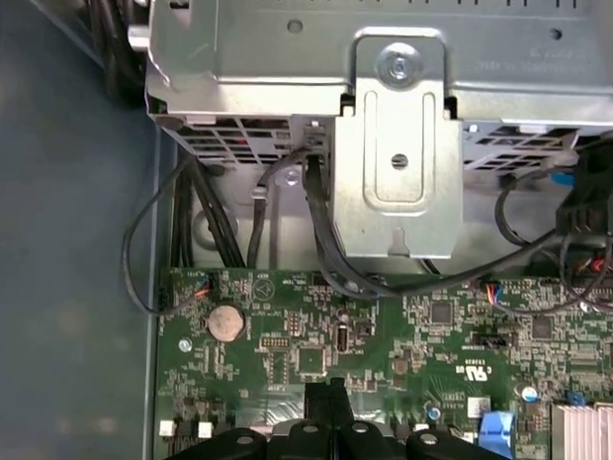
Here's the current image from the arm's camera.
range to the spot at column 301, row 256: 24.1 cm
the spot at column 147, row 420 distance from viewpoint: 21.5 cm
the spot at column 435, row 97 depth from viewpoint: 14.9 cm
